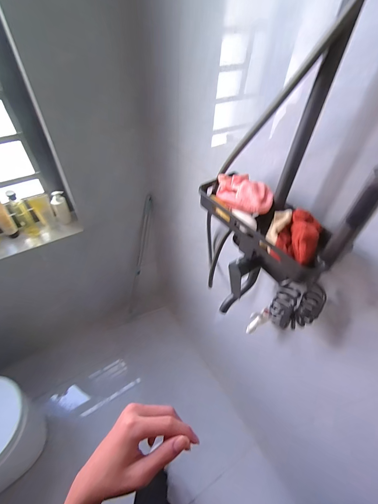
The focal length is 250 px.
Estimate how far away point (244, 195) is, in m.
0.47
